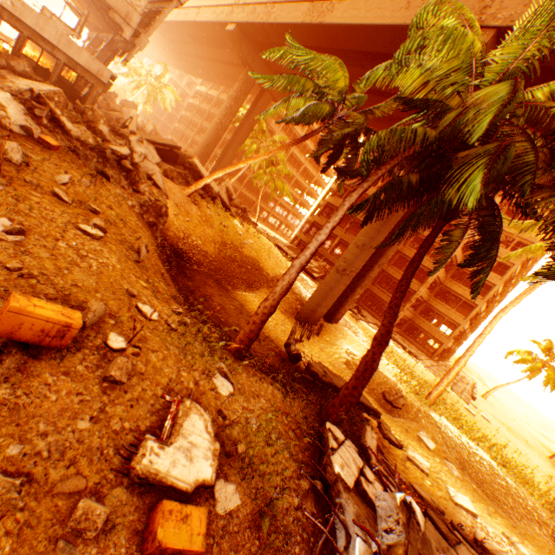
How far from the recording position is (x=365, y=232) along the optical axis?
17750 mm

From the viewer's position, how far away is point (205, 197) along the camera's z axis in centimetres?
1870

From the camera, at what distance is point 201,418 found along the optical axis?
12.5 ft

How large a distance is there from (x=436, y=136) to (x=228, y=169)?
1124 centimetres

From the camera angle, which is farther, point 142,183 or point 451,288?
point 451,288

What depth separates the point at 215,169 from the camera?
3444cm

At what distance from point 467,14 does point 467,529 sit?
15219mm

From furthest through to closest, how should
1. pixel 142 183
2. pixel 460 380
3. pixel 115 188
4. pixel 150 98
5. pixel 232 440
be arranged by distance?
pixel 150 98 > pixel 460 380 > pixel 142 183 > pixel 115 188 > pixel 232 440

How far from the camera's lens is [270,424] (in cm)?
503

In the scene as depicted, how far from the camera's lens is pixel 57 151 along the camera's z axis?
8.54m

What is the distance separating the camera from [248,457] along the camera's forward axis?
410cm

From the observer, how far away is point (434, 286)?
3562 centimetres

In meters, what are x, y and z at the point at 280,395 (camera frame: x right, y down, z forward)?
(0.07, 2.76, 6.51)

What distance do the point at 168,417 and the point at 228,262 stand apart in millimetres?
15119

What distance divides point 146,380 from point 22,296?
5.93 feet

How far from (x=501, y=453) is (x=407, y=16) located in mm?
25910

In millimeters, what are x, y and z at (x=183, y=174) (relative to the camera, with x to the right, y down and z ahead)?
(-6278, -6857, 18516)

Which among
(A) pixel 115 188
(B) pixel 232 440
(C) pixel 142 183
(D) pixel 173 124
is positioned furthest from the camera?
(D) pixel 173 124

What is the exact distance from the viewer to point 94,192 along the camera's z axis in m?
8.09

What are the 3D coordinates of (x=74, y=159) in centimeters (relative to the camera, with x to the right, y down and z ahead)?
(-651, -376, 888)

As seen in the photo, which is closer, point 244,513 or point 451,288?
point 244,513

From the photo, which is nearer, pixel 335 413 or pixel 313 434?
pixel 313 434

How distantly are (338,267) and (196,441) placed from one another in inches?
623
